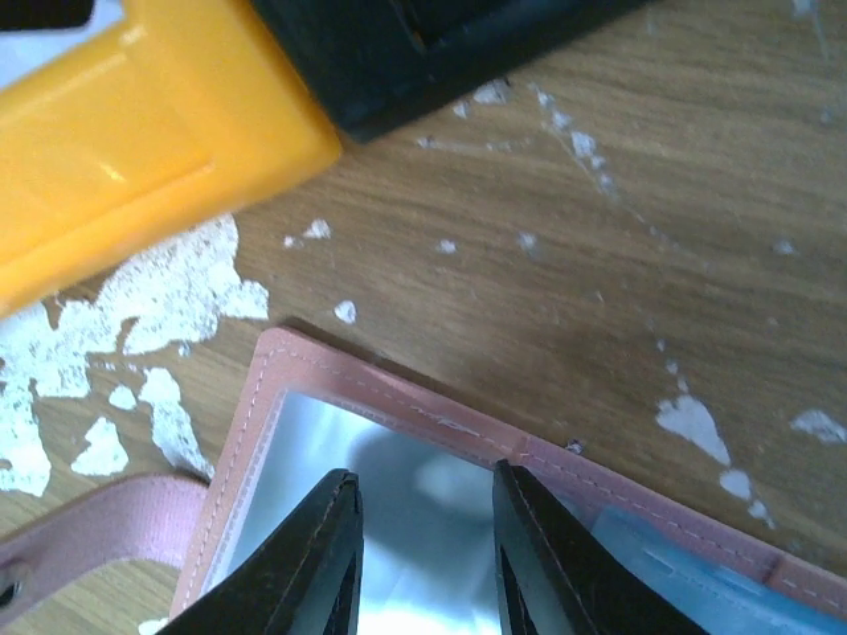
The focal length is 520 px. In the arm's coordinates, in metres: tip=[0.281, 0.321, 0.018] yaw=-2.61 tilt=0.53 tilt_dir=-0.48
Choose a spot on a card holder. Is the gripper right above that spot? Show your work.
Card holder: pixel (384, 390)
Going straight down, the gripper lands at: (435, 488)
Error right in the image ≈ -0.011 m
Error up in the image ≈ 0.019 m
Image right, in the arm's axes = (cos(yaw), sin(yaw)) = (cos(-2.61), sin(-2.61)) = (-0.862, -0.507)
Image up, in the arm's axes = (-sin(yaw), cos(yaw)) = (0.507, -0.862)
Move = error right * image right + error up * image up = -0.011 * (-0.862, -0.507) + 0.019 * (0.507, -0.862) = (0.019, -0.011) m
New position = tip + move = (0.281, 0.321) + (0.019, -0.011) = (0.300, 0.310) m
Length of the move = sqrt(0.019^2 + (-0.011)^2) = 0.022 m
Lined up (within 0.02 m)? 0.022 >= 0.02, so no
